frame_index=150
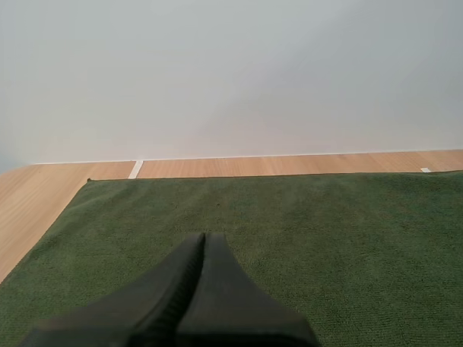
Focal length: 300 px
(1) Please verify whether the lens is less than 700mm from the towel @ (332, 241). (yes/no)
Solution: Yes.
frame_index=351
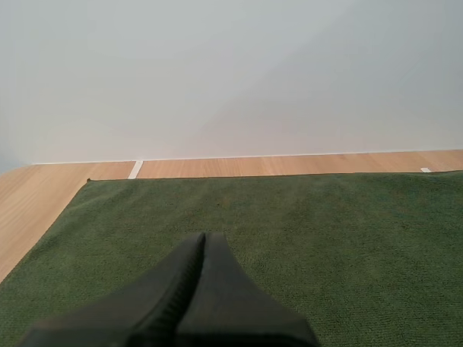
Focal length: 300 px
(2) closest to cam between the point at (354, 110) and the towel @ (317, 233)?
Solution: towel @ (317, 233)
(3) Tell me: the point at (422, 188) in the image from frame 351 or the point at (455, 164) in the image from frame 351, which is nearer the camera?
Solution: point at (422, 188) in the image from frame 351
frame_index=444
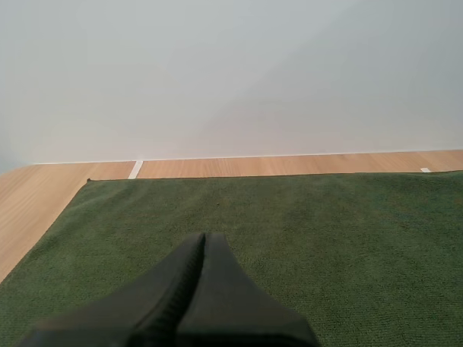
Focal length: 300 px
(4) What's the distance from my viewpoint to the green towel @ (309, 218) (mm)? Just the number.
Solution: 341
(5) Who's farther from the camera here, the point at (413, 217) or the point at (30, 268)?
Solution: point at (413, 217)
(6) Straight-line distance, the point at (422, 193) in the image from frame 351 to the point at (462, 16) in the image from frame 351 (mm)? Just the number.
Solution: 249
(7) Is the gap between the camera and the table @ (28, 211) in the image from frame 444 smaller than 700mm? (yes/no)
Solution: Yes.
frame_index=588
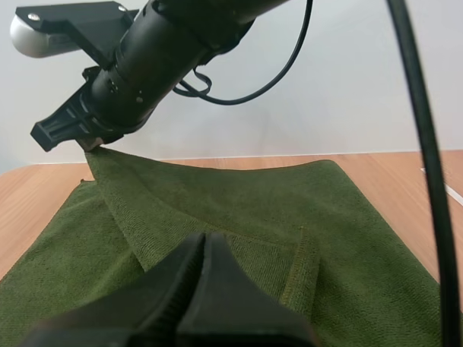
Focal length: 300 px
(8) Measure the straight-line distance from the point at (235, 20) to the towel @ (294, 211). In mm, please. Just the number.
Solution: 233
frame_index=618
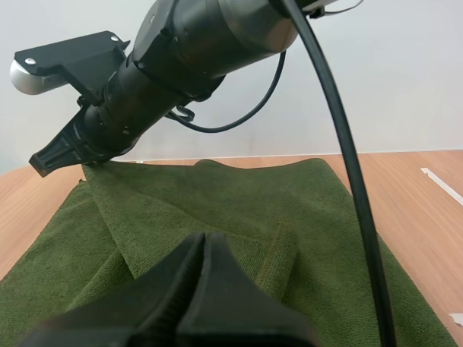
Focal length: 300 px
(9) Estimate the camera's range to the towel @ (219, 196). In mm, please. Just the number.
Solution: 381
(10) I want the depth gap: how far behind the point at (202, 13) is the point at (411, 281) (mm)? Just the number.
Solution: 70
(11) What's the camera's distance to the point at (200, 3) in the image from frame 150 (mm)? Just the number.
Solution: 379
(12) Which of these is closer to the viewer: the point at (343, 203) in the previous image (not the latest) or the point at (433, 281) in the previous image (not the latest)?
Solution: point at (433, 281) in the previous image (not the latest)
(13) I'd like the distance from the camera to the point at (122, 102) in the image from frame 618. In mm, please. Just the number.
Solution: 253
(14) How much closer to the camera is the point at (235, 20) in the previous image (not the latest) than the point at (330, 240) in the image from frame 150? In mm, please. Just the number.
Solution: 108
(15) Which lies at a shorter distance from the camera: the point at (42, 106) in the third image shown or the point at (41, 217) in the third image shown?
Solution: point at (41, 217) in the third image shown
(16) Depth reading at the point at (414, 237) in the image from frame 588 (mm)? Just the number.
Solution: 316
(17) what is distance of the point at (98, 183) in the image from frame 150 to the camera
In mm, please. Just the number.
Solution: 433
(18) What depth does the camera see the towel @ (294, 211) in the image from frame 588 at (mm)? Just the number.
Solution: 361
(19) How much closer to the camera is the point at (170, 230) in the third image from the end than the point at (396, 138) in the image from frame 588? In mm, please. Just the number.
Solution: 147
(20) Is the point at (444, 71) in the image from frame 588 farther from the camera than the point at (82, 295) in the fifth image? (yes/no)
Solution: Yes.
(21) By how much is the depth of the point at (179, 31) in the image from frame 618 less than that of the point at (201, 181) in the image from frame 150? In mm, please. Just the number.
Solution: 231
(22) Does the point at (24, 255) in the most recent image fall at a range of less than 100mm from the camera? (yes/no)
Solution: No.
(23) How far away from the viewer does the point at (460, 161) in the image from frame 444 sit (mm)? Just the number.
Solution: 457
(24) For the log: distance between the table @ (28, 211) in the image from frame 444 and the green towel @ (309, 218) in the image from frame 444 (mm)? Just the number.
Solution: 354
